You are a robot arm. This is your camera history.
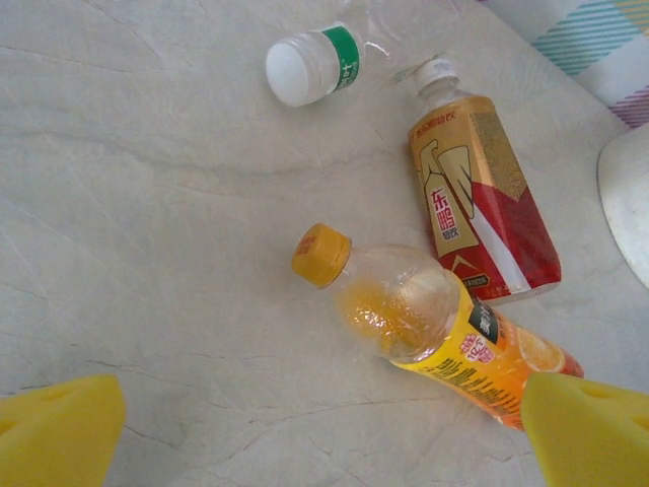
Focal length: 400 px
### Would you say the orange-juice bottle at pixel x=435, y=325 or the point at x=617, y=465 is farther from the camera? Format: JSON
{"result": "orange-juice bottle at pixel x=435, y=325"}

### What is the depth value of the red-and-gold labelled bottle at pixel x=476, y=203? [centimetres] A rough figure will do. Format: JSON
{"result_cm": 26}

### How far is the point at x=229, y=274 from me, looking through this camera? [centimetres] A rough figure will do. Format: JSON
{"result_cm": 22}

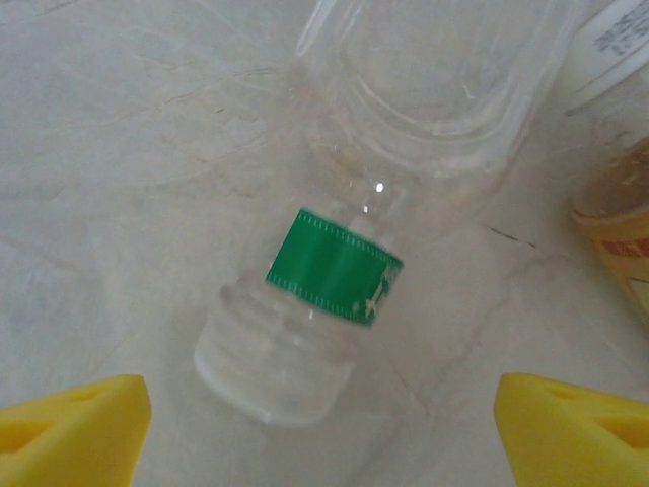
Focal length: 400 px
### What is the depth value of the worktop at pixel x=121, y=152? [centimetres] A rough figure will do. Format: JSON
{"result_cm": 13}

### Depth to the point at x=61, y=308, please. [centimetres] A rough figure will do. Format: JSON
{"result_cm": 13}

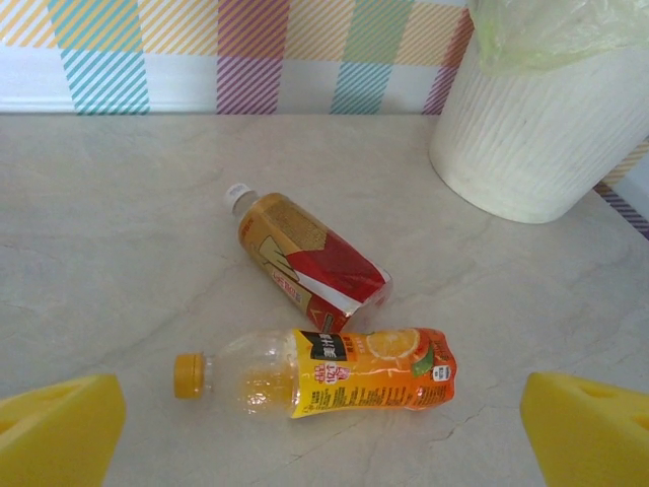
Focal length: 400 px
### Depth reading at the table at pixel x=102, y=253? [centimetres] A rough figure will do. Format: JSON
{"result_cm": 37}

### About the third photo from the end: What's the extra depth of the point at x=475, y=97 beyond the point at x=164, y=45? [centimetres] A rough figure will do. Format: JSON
{"result_cm": 4}

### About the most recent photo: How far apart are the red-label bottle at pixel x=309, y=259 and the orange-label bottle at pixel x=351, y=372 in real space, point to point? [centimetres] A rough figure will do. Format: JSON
{"result_cm": 10}

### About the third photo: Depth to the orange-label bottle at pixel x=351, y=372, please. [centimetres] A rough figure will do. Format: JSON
{"result_cm": 28}

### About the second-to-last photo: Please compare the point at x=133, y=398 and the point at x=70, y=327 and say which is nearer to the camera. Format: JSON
{"result": "point at x=133, y=398"}

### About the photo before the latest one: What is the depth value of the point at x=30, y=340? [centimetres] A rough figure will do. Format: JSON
{"result_cm": 13}

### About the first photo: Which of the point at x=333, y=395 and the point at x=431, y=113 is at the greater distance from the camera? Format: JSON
{"result": "point at x=431, y=113"}

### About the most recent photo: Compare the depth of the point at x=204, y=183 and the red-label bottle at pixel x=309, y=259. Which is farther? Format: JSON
{"result": "point at x=204, y=183"}

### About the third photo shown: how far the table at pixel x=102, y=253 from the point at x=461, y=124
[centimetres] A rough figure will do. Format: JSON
{"result_cm": 44}

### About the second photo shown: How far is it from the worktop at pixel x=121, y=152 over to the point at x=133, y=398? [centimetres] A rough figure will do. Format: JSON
{"result_cm": 8}

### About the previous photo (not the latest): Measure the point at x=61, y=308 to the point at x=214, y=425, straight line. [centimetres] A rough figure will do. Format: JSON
{"result_cm": 6}

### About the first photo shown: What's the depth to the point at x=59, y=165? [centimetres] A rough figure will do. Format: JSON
{"result_cm": 19}

